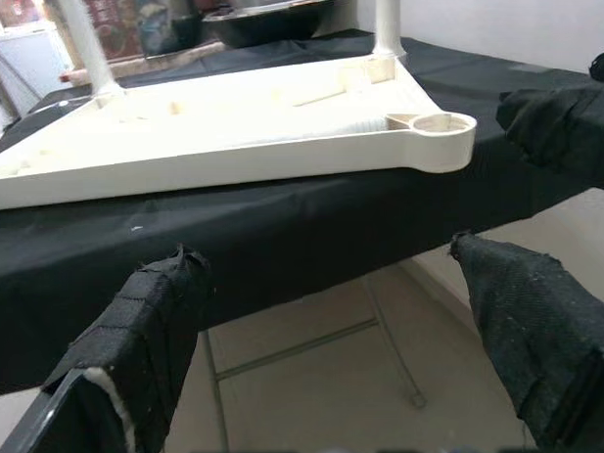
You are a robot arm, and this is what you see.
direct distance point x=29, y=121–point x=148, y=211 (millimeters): 532
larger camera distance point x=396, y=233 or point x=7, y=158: point x=7, y=158
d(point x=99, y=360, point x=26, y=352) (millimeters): 321
